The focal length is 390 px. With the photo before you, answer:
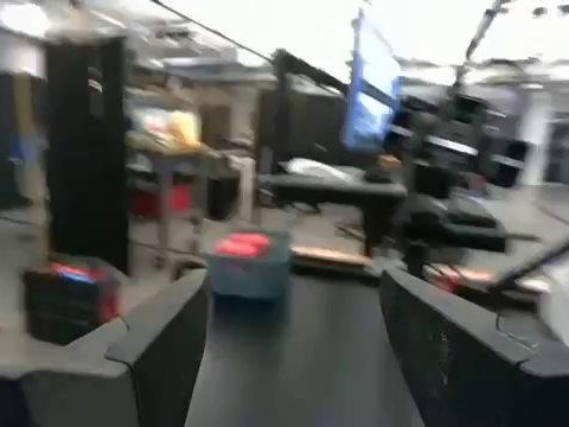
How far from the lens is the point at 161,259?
10.586ft

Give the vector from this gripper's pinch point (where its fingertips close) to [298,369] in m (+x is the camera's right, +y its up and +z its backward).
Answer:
(0.012, -0.167, -0.350)

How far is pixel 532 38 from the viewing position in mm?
4327

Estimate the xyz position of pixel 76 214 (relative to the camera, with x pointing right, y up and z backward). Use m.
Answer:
(-1.679, -0.005, -2.988)

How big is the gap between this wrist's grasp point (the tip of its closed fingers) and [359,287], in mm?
643

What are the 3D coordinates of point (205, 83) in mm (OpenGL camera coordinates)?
(-1037, 1698, -4978)

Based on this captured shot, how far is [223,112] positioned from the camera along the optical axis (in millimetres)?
5001

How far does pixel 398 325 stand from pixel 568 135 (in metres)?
5.481

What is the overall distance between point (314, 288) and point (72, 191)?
286.7cm

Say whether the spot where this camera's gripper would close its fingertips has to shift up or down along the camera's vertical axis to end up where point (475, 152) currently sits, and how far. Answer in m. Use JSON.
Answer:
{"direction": "up", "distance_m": 0.098}

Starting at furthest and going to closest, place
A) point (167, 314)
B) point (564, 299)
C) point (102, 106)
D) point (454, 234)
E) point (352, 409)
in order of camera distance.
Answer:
point (102, 106) > point (454, 234) > point (564, 299) > point (352, 409) > point (167, 314)

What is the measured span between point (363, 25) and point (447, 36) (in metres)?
3.683

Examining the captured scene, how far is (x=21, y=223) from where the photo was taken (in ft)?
13.296

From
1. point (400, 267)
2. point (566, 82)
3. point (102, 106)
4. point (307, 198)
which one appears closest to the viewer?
point (400, 267)

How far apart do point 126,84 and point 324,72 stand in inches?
72.16

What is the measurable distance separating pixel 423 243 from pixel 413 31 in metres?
4.054

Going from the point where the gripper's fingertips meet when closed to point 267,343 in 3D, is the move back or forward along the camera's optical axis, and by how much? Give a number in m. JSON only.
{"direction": "forward", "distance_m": 0.407}

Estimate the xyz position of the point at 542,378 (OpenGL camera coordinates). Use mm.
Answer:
(36, -23, -55)

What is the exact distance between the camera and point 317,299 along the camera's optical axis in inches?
26.27

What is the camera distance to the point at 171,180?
126.16 inches

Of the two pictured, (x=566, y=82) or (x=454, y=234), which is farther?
(x=566, y=82)

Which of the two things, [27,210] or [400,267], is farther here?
[27,210]

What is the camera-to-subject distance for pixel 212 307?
2.016 feet

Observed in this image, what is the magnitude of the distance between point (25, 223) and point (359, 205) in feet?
13.832

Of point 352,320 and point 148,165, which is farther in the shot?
point 148,165

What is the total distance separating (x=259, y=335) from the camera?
53.7 centimetres

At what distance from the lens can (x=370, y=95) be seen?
1.179 metres
